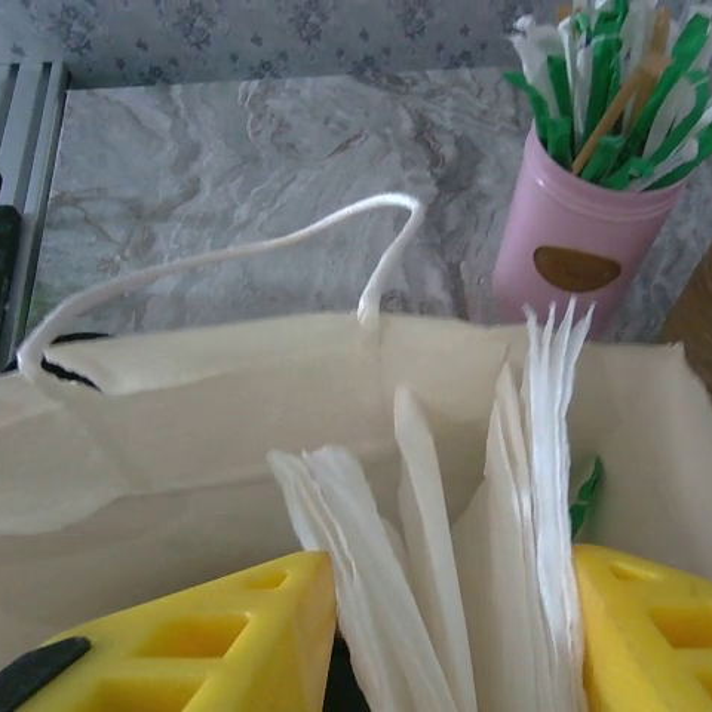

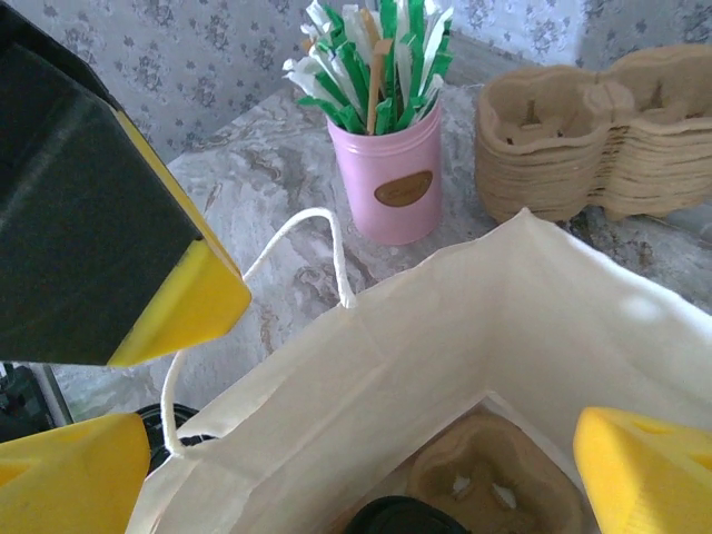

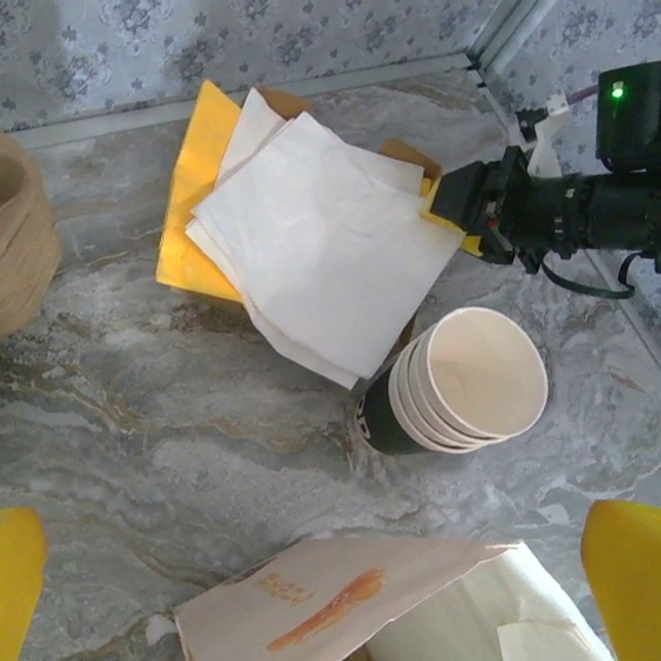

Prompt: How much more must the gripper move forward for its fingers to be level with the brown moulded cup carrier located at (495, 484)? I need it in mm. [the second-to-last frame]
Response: Roughly 154 millimeters.

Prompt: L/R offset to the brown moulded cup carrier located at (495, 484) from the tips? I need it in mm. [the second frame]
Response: Maybe 103 millimeters right.

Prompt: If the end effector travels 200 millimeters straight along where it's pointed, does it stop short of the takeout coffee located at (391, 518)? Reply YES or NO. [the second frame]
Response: NO.

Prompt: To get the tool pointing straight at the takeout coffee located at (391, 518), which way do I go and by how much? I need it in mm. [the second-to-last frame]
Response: Move 19 millimeters right and 159 millimeters down to align with the takeout coffee located at (391, 518).

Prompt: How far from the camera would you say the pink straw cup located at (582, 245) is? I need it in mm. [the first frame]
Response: It's 365 millimeters away.

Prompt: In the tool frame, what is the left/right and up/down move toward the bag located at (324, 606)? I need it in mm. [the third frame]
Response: Approximately 6 millimeters right and 119 millimeters down.

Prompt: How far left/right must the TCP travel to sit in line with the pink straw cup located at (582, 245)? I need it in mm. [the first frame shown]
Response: Estimate: 88 millimeters right.

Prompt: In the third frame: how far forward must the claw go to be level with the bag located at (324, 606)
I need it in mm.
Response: About 77 millimeters along the axis.

